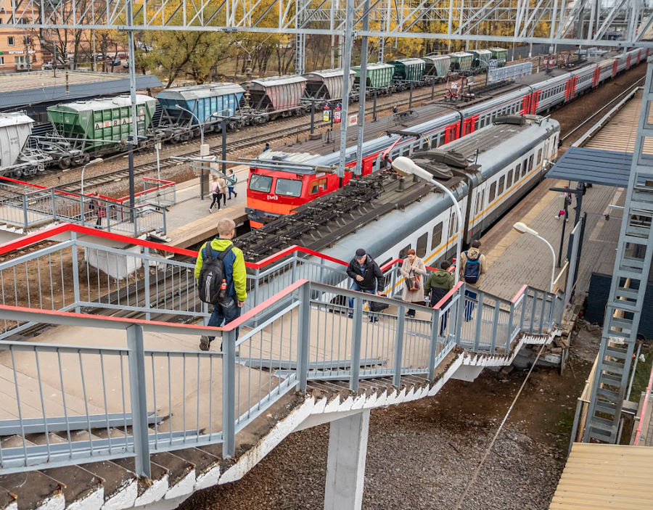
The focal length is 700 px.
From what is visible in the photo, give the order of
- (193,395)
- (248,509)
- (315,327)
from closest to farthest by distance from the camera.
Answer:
(193,395), (315,327), (248,509)

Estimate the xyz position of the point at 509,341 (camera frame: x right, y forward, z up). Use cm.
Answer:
(327, 1254, -154)

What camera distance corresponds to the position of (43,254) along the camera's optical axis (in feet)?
22.6

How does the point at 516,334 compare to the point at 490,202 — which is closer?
the point at 516,334

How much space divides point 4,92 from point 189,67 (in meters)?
21.4

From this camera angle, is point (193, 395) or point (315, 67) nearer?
point (193, 395)

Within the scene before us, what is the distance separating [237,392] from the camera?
5.98m

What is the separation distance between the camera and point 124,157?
32.2m

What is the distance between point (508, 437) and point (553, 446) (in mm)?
814

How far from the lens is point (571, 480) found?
392 inches

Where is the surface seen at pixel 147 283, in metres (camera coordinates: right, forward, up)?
(-2.11, 8.28, -0.33)

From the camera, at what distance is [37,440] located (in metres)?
4.78

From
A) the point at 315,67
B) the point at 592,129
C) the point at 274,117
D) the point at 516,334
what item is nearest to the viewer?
the point at 516,334

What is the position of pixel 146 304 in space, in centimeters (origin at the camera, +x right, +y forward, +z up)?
(-211, 822, -58)

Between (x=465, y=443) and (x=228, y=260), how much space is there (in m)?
7.38

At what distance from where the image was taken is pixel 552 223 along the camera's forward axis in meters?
25.1

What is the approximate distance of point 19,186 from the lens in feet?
66.6

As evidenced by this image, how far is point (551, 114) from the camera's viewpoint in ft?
167

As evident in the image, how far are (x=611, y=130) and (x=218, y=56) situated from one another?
31.0 metres

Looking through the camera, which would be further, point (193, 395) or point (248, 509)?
point (248, 509)

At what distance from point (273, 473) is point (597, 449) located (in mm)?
5123

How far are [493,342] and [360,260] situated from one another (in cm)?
285

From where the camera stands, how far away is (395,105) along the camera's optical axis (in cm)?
5166
